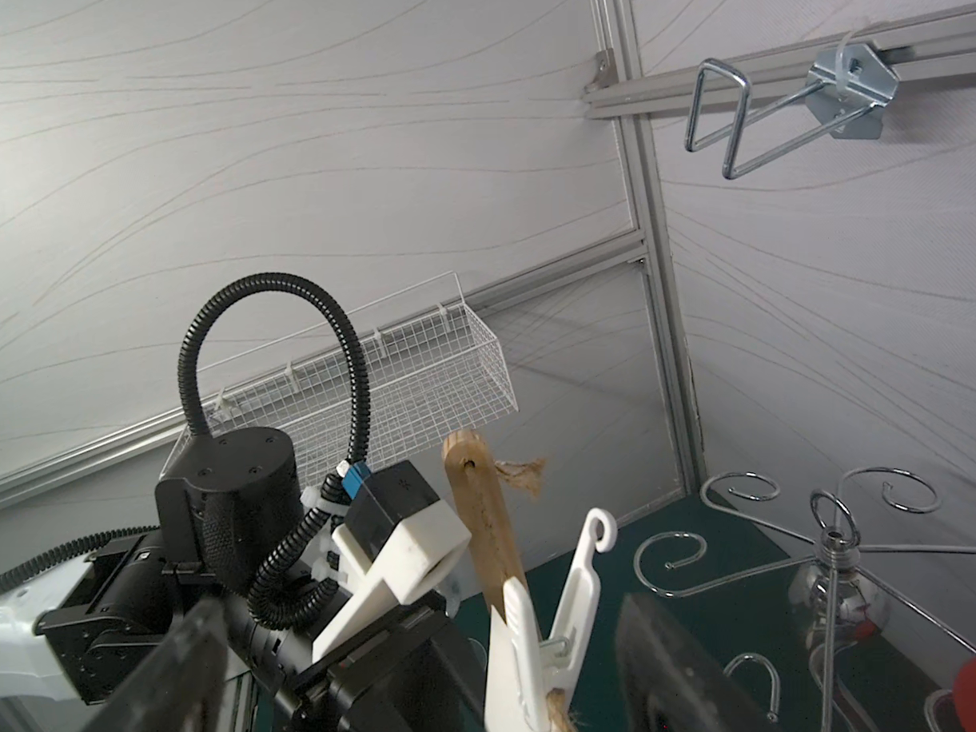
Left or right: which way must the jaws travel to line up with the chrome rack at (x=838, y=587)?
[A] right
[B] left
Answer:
A
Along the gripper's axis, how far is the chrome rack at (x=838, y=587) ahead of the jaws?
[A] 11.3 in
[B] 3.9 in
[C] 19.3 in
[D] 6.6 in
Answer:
D
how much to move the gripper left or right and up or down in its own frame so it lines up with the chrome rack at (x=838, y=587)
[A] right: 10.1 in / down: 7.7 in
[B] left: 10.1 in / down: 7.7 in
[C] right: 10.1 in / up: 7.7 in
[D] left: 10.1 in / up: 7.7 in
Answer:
A
